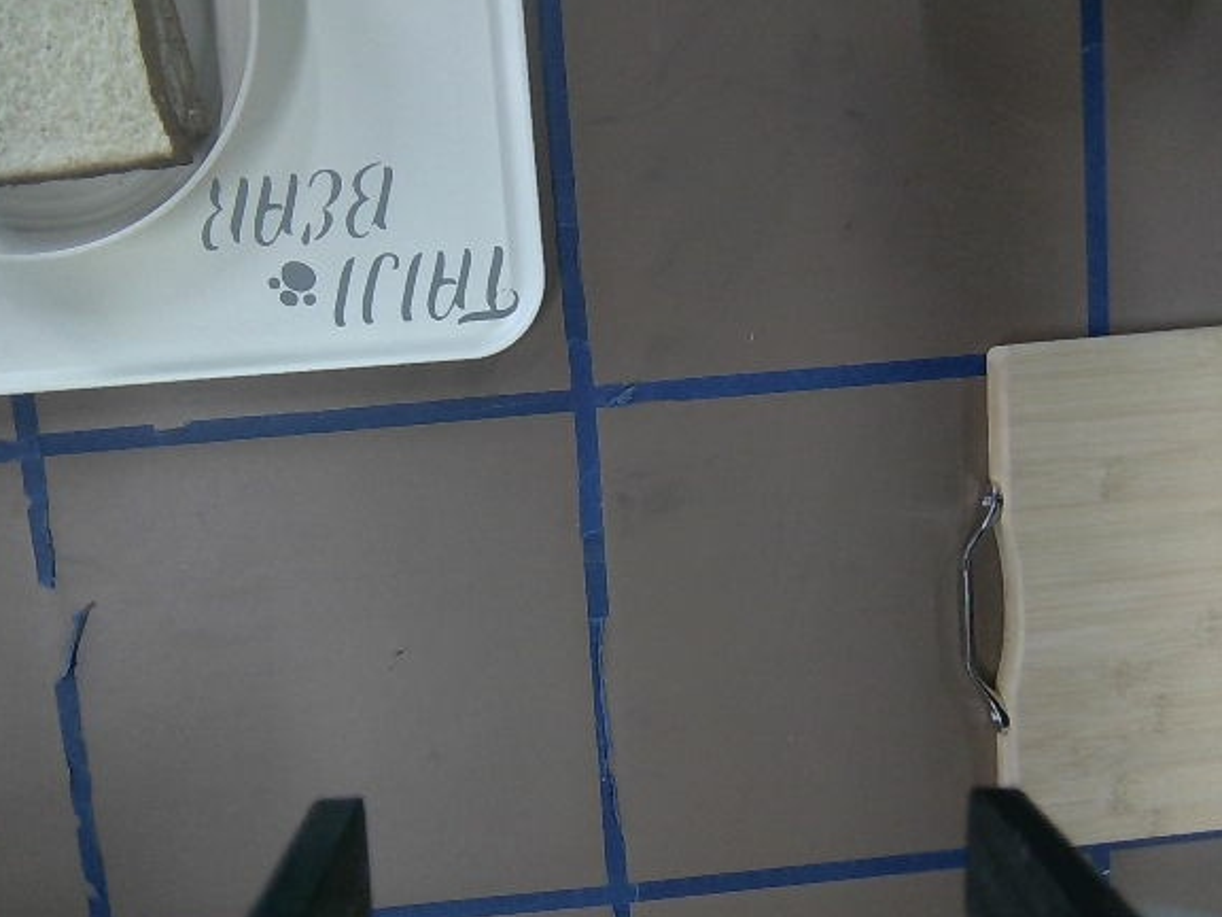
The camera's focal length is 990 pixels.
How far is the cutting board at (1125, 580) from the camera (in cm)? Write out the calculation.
Actual span ≈ 23.6 cm
Edge pixels: (1125, 336), (1125, 837)
Span in the image = 837 - 336 = 501 px
Distance = focal length · actual span / span in the image = 990 · 23.6 / 501 = 46.6 cm
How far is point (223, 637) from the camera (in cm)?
44.7
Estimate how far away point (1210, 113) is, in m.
0.439
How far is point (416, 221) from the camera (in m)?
0.427
